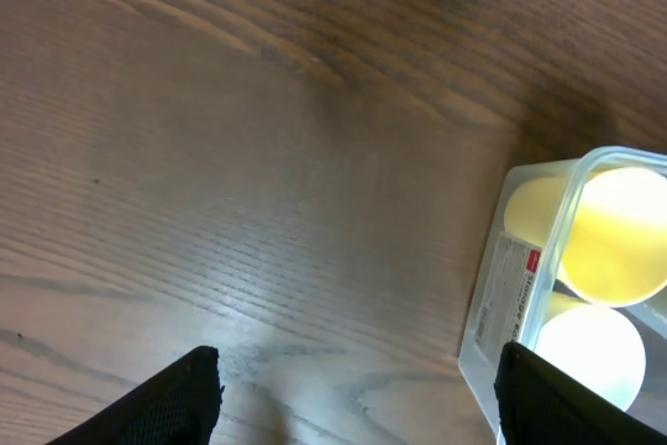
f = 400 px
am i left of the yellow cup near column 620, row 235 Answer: Yes.
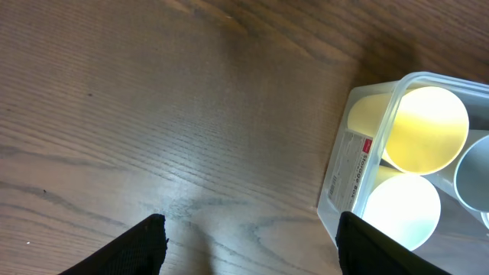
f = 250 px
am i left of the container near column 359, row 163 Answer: Yes.
